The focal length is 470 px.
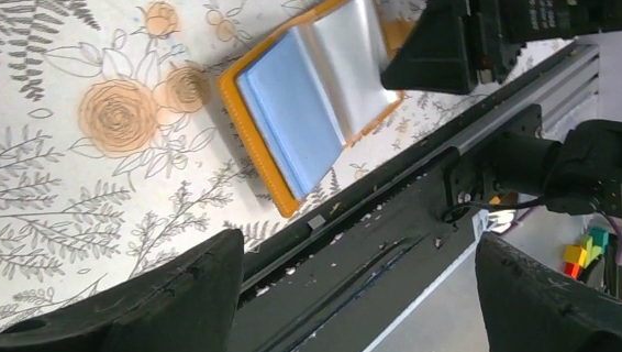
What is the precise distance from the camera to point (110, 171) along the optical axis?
0.263 metres

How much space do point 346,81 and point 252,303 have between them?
6.74 inches

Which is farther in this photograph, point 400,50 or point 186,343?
point 400,50

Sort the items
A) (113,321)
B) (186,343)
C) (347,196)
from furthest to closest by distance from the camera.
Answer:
(347,196)
(186,343)
(113,321)

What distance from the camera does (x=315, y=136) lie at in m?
0.328

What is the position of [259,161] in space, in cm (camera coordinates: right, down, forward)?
(-3.0, -0.9, 29.3)

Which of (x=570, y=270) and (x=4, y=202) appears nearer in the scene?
(x=4, y=202)

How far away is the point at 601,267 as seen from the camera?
813 mm

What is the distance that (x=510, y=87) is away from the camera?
52.5 centimetres

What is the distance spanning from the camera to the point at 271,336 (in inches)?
13.96

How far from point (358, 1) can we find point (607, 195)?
28.3 centimetres

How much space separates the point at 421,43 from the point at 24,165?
0.808 ft

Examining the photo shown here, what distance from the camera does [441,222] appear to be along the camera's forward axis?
18.41 inches

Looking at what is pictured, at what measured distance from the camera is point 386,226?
1.365 feet

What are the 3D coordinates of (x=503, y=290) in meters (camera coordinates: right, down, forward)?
(0.048, 0.029, 0.113)

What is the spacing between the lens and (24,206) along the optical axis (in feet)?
0.790

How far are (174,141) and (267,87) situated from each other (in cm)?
6.3

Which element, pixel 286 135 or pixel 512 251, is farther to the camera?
pixel 286 135

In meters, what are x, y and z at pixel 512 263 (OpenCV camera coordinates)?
(0.048, 0.021, 0.108)

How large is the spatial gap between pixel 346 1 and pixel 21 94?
0.206 meters

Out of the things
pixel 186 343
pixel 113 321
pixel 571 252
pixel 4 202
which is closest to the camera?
pixel 113 321

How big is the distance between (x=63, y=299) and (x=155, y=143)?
0.094 metres

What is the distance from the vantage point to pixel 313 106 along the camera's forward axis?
12.83 inches
